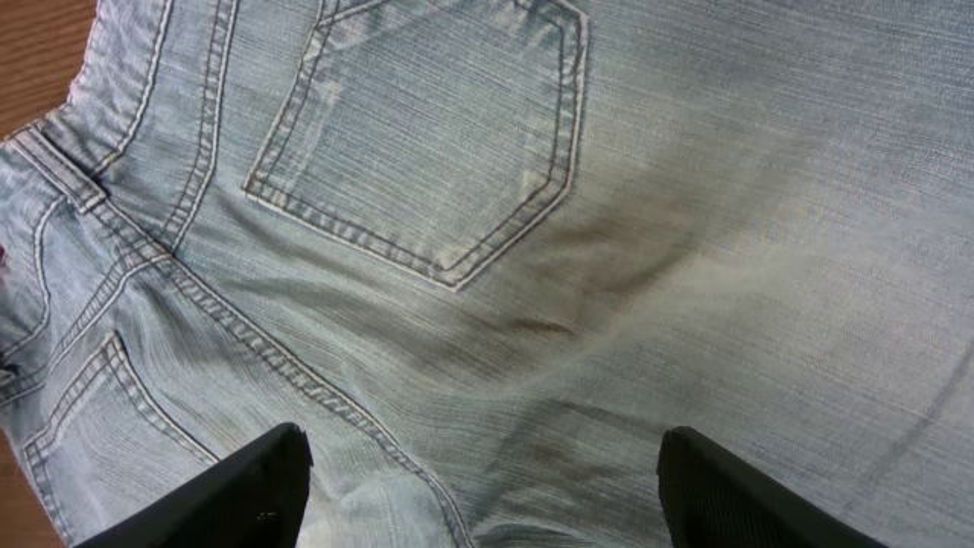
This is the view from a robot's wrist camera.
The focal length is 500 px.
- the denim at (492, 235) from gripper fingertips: 128 mm
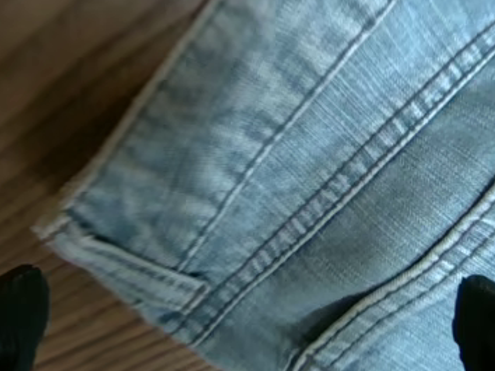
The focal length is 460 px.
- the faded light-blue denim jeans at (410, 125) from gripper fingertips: 92 mm
